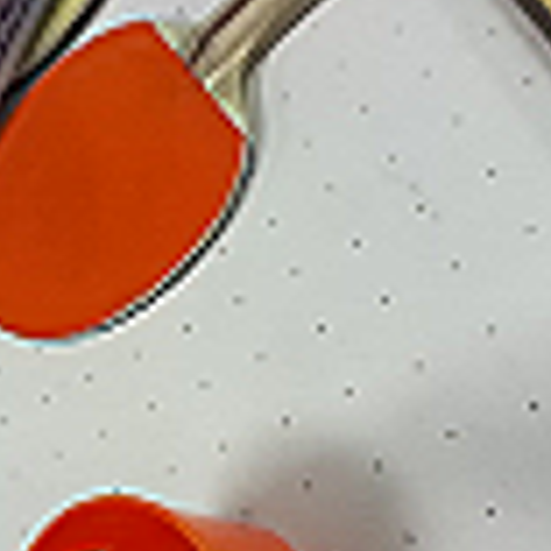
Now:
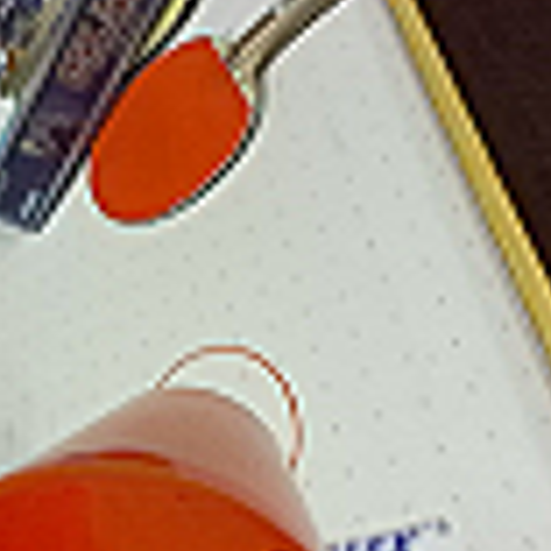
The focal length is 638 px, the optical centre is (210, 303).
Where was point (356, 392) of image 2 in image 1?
out of view
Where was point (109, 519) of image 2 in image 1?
out of view
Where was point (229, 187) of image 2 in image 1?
[217, 275]
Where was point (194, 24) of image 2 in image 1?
[119, 6]
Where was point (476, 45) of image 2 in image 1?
hidden
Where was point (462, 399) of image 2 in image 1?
out of view
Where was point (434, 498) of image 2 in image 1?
out of view
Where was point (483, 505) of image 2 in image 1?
out of view
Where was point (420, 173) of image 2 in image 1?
out of view
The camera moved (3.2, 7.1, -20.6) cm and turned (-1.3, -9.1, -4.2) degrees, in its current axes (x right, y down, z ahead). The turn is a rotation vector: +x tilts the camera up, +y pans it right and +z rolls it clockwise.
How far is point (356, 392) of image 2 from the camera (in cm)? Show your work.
Match in image 1: out of view, so can't triangulate
Estimated depth: about 36.6 cm
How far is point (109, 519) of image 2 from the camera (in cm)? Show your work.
Match in image 1: out of view, so can't triangulate
Estimated depth: about 15.7 cm
